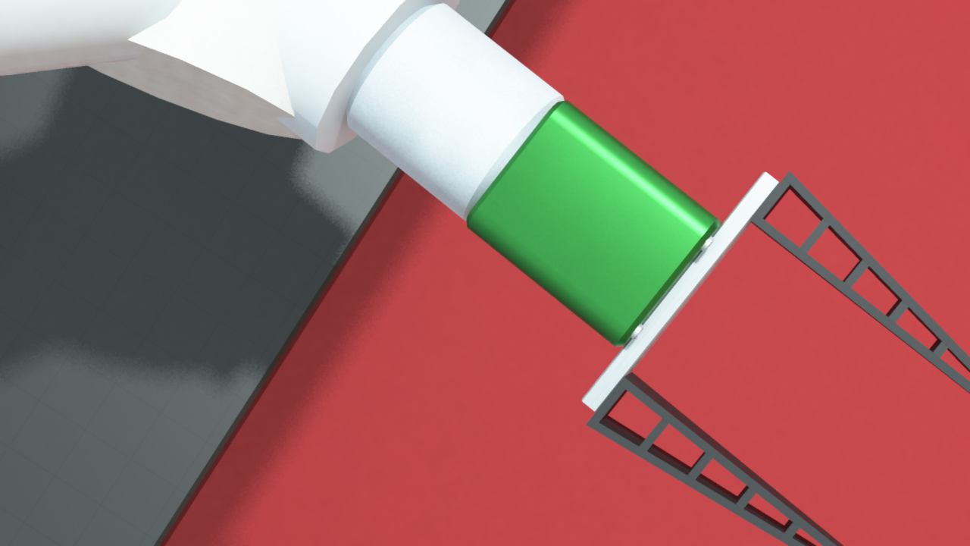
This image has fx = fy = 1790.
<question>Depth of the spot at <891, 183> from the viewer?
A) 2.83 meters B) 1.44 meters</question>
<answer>B) 1.44 meters</answer>
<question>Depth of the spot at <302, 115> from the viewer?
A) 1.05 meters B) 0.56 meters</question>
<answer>B) 0.56 meters</answer>
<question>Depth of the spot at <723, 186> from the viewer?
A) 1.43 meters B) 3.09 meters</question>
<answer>A) 1.43 meters</answer>
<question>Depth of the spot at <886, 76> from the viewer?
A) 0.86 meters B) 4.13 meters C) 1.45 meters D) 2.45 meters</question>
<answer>C) 1.45 meters</answer>
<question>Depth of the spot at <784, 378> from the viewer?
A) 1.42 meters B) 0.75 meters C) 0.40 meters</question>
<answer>A) 1.42 meters</answer>
